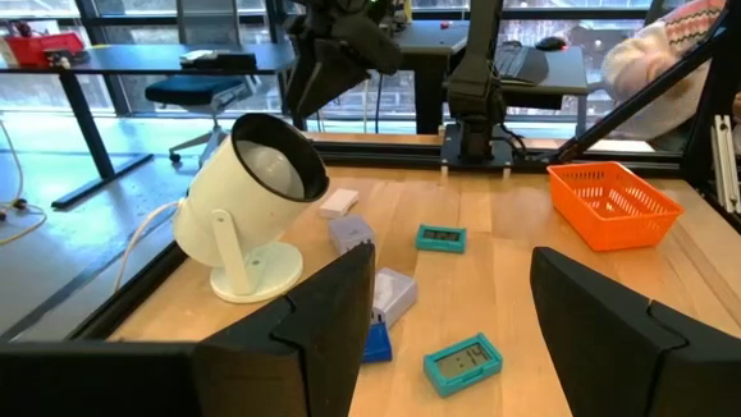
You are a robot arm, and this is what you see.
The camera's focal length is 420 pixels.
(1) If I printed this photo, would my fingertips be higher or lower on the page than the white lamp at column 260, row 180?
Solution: Lower
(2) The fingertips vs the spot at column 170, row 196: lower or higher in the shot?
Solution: Lower
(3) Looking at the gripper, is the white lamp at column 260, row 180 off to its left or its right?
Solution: Left
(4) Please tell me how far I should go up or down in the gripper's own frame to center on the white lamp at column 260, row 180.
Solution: 6.3 cm down
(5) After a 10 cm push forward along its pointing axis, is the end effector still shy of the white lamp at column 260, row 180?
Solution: Yes
